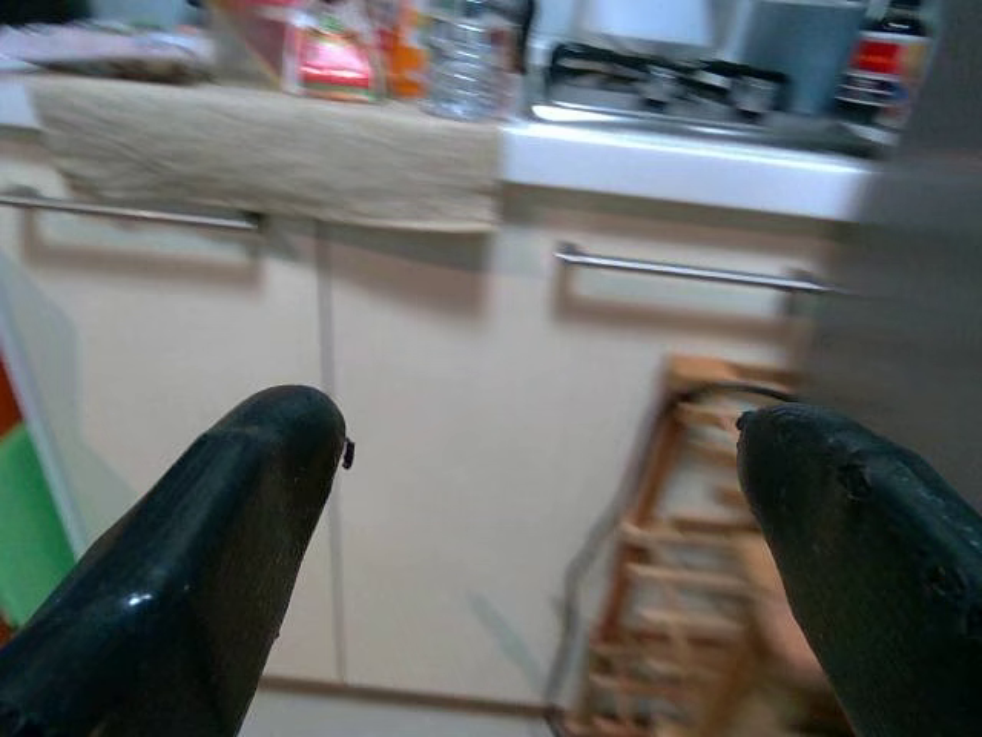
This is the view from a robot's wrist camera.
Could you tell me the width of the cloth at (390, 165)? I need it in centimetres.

about 8.2 centimetres

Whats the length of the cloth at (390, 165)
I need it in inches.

about 12.9 inches

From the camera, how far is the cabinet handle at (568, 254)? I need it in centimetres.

about 45.9 centimetres

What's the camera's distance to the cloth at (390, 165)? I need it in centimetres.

about 42.6 centimetres

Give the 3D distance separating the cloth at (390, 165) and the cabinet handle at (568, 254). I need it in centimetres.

about 14.2 centimetres

